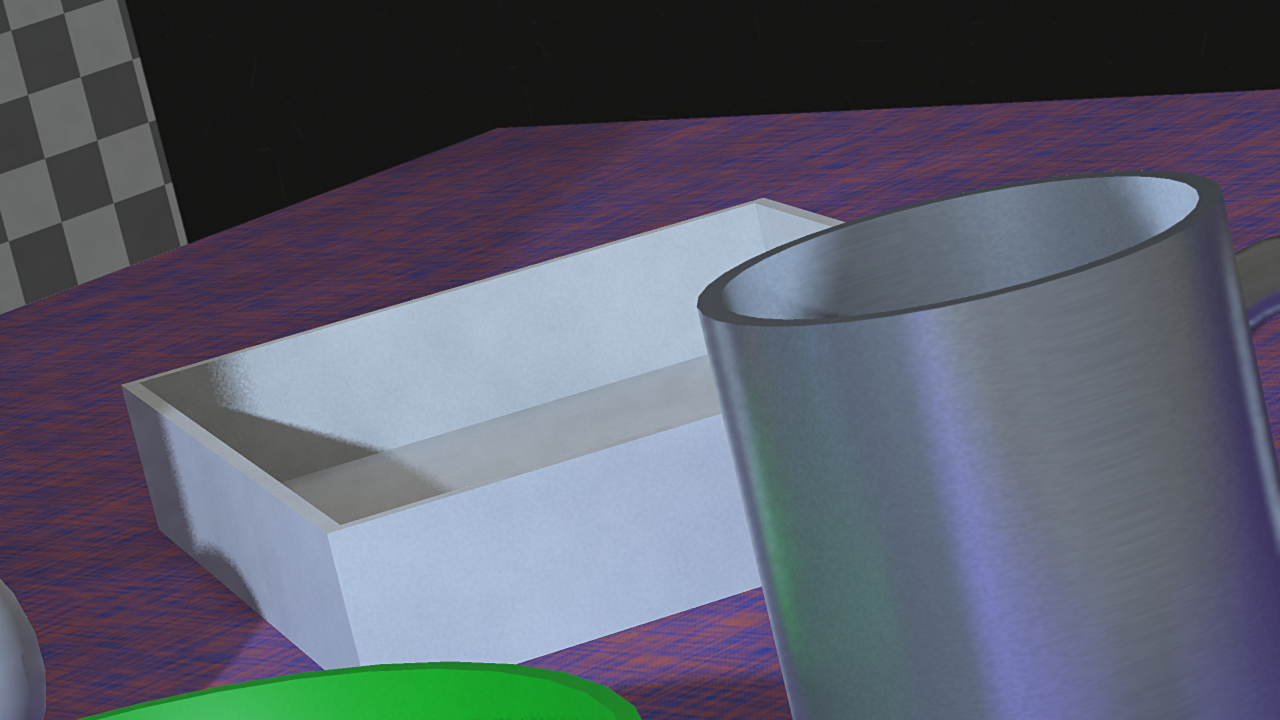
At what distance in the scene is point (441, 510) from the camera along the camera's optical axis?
0.764 metres

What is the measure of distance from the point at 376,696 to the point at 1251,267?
0.476 feet

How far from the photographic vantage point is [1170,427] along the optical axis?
531 mm

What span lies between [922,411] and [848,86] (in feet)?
12.024

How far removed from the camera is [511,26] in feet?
12.994

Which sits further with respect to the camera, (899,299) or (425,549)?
(425,549)

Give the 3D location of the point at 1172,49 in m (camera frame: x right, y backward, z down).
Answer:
(0.541, -4.401, -0.316)

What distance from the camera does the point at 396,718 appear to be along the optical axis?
624 mm

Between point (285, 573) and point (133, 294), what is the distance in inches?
17.07

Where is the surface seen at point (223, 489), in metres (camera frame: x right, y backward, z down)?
(-0.081, -0.846, 0.025)

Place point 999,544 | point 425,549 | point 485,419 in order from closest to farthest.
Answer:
point 999,544 < point 425,549 < point 485,419

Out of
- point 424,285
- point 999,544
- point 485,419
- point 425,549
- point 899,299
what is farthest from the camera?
point 424,285

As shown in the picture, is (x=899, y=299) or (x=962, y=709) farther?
(x=899, y=299)

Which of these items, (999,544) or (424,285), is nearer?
(999,544)

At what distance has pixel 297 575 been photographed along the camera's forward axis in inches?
31.36

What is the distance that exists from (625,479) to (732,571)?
2.7 cm

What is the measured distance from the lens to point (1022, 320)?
0.522 meters

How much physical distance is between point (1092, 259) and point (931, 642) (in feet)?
0.236

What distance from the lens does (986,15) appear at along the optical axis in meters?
4.266

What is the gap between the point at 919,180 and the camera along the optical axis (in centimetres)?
112.6

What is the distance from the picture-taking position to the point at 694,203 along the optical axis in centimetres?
116.8

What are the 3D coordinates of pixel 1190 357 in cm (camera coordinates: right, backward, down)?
(6.8, -53.3, 0.0)

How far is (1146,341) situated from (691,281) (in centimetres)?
44.0
